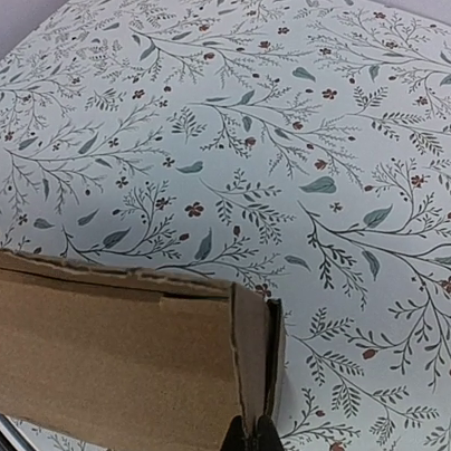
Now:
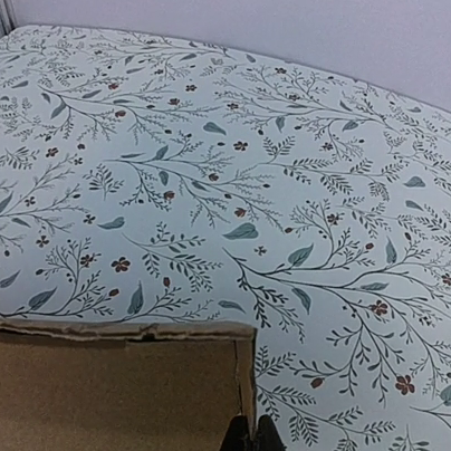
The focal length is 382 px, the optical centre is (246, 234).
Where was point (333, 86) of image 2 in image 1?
[434, 35]
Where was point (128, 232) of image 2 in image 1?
[205, 178]
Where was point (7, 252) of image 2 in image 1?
[88, 192]
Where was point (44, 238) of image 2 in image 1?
[123, 179]
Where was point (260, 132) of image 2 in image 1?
[352, 80]
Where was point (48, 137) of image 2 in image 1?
[136, 79]
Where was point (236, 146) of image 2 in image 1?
[324, 94]
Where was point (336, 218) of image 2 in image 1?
[421, 180]
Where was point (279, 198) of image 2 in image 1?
[363, 152]
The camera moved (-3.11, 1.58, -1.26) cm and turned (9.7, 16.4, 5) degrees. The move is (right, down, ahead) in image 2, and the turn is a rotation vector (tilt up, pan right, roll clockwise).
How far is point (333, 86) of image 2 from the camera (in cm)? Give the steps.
Same point in image 1: (434, 35)
Lens distortion: too large to triangulate
Depth by eye ≈ 53.8 cm
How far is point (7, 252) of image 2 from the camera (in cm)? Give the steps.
Same point in image 1: (88, 192)
Lens distortion: too large to triangulate
Depth by eye ≈ 34.0 cm
